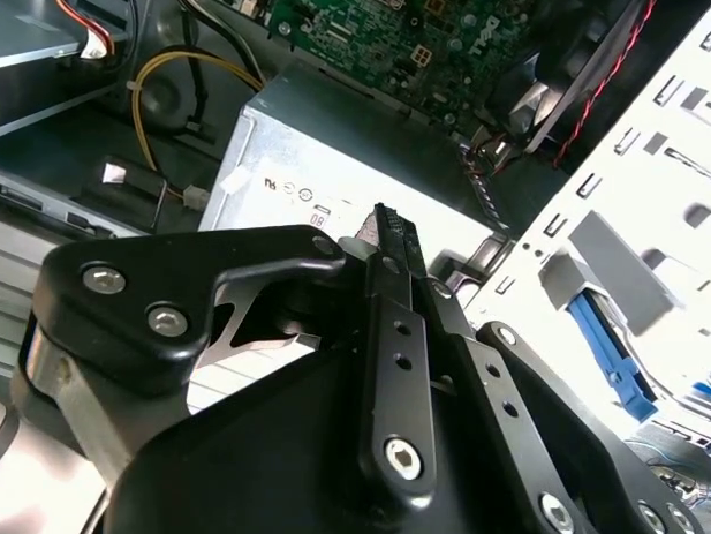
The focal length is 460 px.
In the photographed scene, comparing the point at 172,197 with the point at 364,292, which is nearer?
the point at 364,292

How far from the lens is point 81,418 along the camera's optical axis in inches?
2.74

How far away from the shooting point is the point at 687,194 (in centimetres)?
36.2

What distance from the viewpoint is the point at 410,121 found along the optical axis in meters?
0.334

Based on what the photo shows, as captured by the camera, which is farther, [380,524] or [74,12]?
[74,12]

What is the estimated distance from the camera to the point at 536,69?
0.747ft

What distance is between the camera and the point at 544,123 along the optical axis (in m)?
0.191

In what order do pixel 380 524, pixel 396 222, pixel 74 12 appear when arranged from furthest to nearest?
1. pixel 74 12
2. pixel 396 222
3. pixel 380 524

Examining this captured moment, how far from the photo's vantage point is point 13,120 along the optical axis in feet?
0.760

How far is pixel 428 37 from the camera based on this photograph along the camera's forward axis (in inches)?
11.79

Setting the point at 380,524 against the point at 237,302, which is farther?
the point at 237,302

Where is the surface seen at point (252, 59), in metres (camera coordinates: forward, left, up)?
(0.306, 0.069, 0.141)

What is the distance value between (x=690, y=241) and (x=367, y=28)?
12.61 inches

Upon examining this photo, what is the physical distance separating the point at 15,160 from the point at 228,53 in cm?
15.2

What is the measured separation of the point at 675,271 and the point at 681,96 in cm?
27.9

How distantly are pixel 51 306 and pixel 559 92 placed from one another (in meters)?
0.219

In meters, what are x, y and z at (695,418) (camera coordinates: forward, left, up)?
(0.289, -0.217, -0.097)

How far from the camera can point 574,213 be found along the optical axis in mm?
199

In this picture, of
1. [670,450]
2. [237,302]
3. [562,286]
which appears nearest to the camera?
[237,302]

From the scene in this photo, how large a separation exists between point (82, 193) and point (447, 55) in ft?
0.780

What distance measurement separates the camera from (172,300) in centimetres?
7.6

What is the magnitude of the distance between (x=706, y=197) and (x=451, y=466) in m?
0.405

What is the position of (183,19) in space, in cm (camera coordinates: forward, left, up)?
(30.5, 11.6, 16.8)
